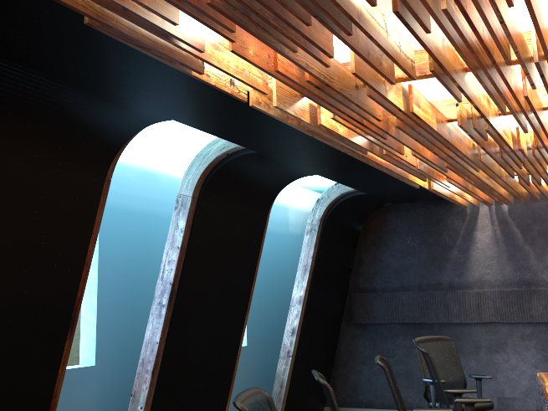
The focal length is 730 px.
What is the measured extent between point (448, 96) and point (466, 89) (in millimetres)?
2525

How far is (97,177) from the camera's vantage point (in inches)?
229

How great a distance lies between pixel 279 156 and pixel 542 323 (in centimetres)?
521

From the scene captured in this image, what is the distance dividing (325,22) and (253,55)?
0.66 m

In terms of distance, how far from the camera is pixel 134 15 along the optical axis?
10.7 feet

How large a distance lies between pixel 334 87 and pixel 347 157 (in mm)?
2946

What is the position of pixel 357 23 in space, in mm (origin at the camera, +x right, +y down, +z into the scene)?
(400, -868, 3438)

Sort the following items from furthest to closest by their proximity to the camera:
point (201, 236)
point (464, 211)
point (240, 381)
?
point (464, 211), point (240, 381), point (201, 236)

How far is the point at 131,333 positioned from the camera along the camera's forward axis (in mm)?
8100

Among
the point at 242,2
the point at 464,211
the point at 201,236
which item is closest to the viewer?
the point at 242,2

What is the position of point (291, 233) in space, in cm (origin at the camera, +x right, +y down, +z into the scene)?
(29, 44, 1221)

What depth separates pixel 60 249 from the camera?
561cm

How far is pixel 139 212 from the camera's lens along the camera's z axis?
8360 millimetres

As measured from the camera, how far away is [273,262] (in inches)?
452

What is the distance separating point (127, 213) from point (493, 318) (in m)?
5.50

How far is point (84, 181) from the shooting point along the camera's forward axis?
5.69 meters

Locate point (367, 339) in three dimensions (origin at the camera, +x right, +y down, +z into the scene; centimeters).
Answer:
(141, 200, 1138)

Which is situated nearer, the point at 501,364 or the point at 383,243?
the point at 501,364

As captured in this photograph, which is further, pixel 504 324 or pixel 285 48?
pixel 504 324

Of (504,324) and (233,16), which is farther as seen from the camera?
(504,324)

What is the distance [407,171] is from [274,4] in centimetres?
457

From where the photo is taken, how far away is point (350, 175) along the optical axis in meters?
8.47

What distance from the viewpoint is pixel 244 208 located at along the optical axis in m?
8.09
